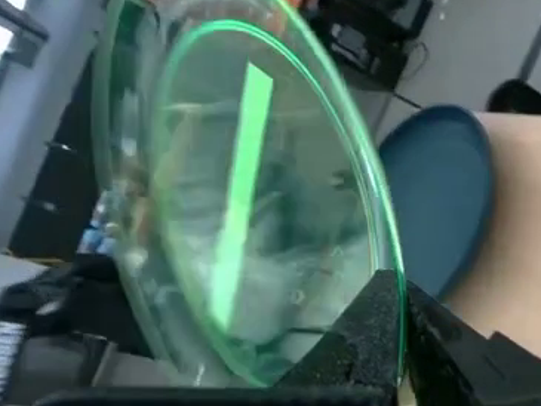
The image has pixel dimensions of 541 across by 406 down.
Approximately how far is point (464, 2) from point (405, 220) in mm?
2405

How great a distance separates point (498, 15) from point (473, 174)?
2.121 metres

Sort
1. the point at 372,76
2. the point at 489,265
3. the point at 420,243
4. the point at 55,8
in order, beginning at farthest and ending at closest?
the point at 55,8 > the point at 372,76 > the point at 420,243 > the point at 489,265

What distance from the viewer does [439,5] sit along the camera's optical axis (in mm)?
2609

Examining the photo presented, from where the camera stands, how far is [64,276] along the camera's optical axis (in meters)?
0.550

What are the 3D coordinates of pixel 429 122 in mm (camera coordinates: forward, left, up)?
(408, -140, 71)

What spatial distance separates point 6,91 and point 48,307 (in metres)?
4.555

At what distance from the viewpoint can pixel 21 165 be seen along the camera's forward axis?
15.219ft

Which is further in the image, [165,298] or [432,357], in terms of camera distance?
[165,298]

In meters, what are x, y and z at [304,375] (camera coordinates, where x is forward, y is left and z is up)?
(0.061, -0.005, -0.022)

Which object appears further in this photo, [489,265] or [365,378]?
[489,265]

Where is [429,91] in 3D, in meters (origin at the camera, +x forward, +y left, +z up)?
(2.381, -0.818, 0.577)

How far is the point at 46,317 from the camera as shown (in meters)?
0.509

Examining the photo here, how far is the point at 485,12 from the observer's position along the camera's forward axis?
2.170 meters

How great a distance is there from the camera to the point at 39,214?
15.321 feet

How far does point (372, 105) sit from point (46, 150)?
3069 mm

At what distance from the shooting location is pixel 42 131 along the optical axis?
4.580m

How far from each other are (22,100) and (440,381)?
4.999 metres

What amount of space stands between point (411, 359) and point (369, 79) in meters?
2.808

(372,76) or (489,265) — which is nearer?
(489,265)

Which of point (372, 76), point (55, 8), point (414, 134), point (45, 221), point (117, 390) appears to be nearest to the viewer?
point (117, 390)

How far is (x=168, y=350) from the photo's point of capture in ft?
0.572

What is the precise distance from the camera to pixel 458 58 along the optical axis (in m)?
2.243
